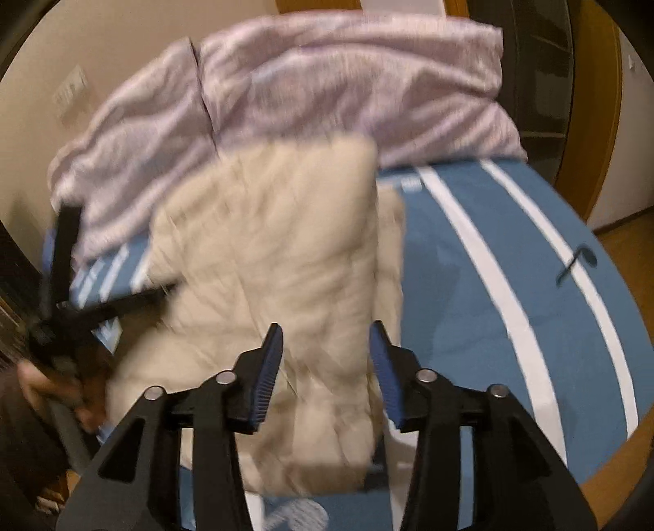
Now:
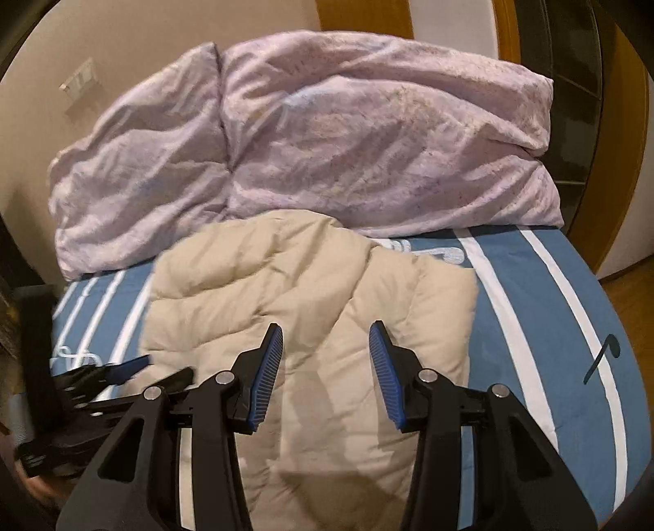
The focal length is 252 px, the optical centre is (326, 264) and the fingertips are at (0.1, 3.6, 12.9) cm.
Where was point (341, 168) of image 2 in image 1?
[304, 121]
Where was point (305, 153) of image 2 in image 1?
[273, 116]
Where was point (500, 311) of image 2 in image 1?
[459, 224]
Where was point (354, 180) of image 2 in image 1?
[315, 131]
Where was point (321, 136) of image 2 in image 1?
[283, 100]
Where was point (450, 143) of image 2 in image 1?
[392, 91]
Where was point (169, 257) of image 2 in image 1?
[165, 208]
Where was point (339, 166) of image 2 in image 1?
[302, 121]
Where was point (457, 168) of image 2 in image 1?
[402, 110]
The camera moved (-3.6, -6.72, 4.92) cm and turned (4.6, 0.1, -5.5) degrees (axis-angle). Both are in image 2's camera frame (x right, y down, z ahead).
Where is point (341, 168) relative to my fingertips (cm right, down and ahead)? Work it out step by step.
In image 1: (304, 121)
Lens distortion: too large to triangulate
Depth ~ 31.0 cm
Right of the camera ~ 2.0 cm
Down from the camera ~ -12.6 cm
From the fingertips = (right, down, depth) - fingertips = (2.0, -12.6, 31.0) - (0.1, 3.6, 12.9) = (1.9, -16.2, 18.1) cm
Between the fingers? no
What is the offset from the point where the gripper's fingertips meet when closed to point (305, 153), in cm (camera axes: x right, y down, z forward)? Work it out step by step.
In image 1: (273, 116)
Lens distortion: too large to triangulate
Depth ~ 30.7 cm
Right of the camera ~ -2.7 cm
Down from the camera ~ -14.6 cm
From the fingertips = (right, down, depth) - fingertips = (-2.7, -14.6, 30.7) - (0.1, 3.6, 12.9) = (-2.8, -18.2, 17.8) cm
Between the fingers? no
